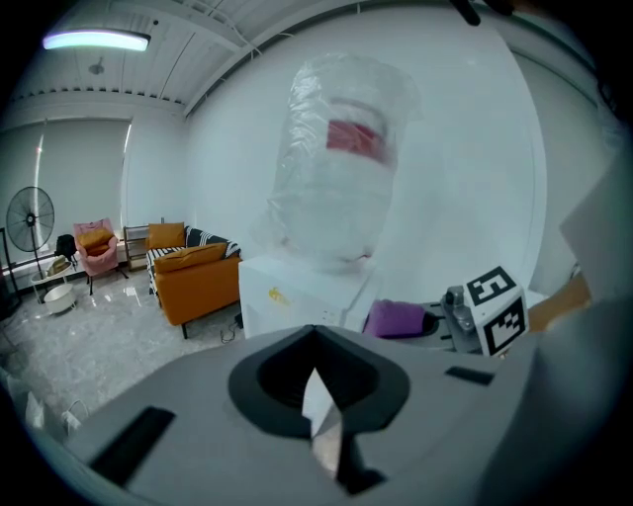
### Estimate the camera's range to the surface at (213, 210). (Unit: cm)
139.7 cm

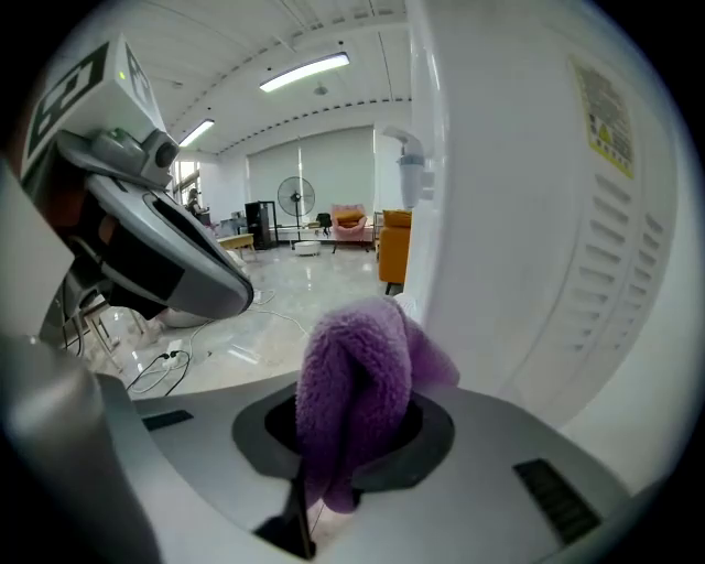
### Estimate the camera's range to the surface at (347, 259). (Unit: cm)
249.8 cm

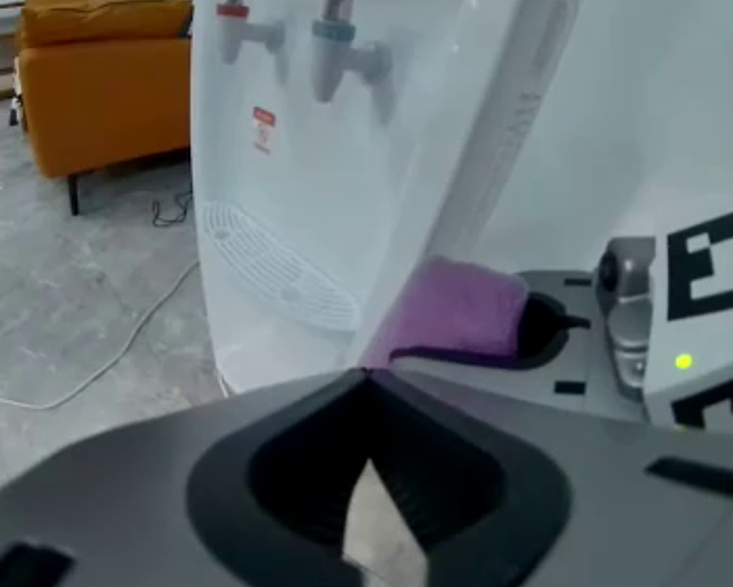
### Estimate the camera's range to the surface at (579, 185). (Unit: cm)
53.8 cm

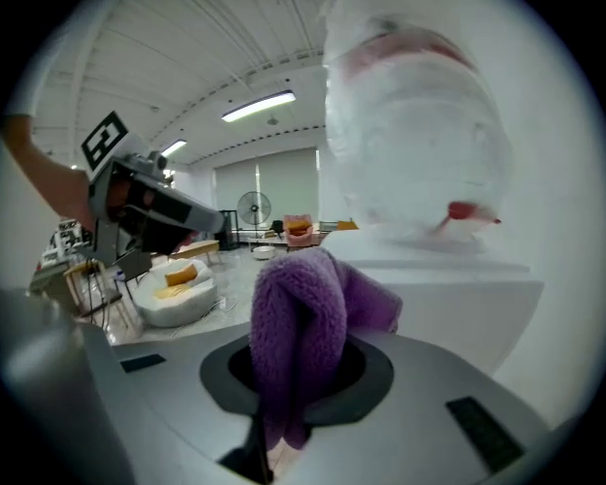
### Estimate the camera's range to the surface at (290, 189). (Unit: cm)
368.4 cm

